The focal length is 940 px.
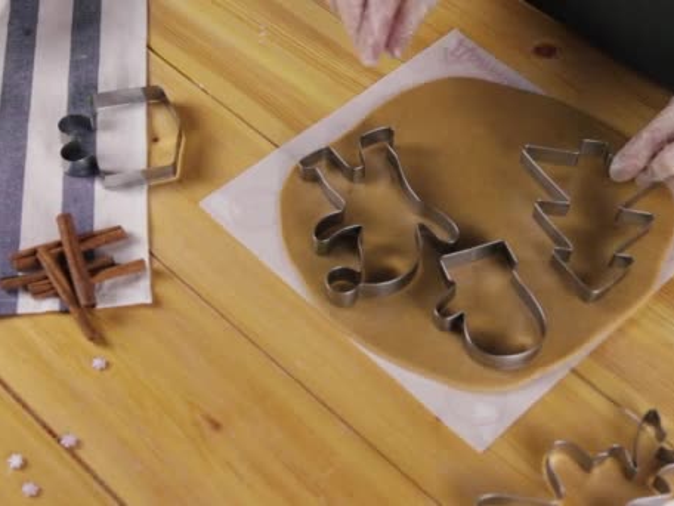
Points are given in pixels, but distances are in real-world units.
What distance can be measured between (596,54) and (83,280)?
0.55 m

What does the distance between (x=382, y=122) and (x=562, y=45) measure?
22 centimetres

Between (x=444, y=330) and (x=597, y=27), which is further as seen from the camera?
(x=597, y=27)

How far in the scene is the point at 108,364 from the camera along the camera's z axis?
2.37 feet

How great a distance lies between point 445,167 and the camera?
848 mm

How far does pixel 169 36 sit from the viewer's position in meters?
0.94

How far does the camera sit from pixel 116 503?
0.66m

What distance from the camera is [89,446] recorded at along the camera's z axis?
679 mm

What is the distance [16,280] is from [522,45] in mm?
538

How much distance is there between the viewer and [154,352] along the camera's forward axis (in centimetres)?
73

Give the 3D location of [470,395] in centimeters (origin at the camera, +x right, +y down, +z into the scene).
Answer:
(10, 11, 72)

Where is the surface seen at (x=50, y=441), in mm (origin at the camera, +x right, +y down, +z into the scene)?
(-206, 136, 682)

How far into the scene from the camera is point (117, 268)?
761 millimetres

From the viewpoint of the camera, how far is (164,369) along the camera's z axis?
2.36 ft

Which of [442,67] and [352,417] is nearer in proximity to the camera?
[352,417]

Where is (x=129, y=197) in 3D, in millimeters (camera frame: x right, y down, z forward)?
(-180, -48, 822)

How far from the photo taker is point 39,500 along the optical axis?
0.66 meters

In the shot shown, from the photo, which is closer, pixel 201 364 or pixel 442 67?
pixel 201 364

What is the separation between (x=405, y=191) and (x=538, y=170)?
0.12 m

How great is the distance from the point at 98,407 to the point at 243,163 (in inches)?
10.3

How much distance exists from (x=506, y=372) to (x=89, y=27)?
0.55 meters
